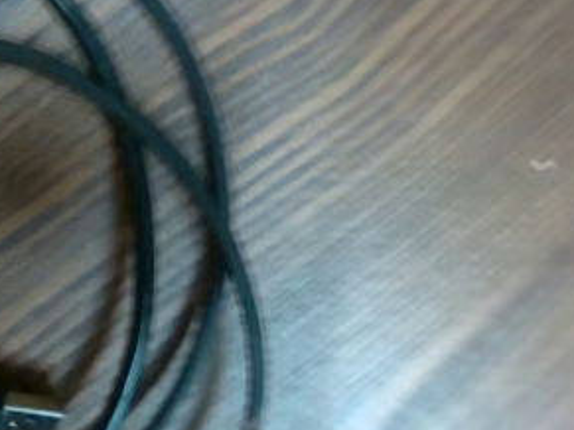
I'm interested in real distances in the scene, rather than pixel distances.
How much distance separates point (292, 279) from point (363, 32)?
58 mm

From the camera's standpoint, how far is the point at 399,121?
15.3cm

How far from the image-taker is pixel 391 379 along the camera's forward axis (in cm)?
17.0

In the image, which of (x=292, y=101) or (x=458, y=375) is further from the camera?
(x=458, y=375)

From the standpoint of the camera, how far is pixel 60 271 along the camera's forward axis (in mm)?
135

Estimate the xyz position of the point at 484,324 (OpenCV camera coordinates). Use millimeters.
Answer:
(52, 29, 176)

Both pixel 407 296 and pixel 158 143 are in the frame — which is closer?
pixel 158 143

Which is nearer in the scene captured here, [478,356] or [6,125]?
[6,125]

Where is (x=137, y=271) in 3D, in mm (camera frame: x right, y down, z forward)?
(-34, 13, 140)

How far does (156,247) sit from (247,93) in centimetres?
3.9

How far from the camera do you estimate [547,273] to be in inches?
7.02

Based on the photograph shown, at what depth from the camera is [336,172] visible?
15.1 centimetres

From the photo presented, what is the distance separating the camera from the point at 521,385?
0.18 meters

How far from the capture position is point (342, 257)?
157 mm

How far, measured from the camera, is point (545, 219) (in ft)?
0.57

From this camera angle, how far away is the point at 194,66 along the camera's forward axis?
5.26 inches

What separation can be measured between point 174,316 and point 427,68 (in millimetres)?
81

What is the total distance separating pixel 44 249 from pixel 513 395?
0.13m

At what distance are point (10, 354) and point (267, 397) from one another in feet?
0.21

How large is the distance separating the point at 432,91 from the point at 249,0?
0.157 feet

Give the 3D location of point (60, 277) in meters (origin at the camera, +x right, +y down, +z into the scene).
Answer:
(-0.050, 0.014, 0.135)
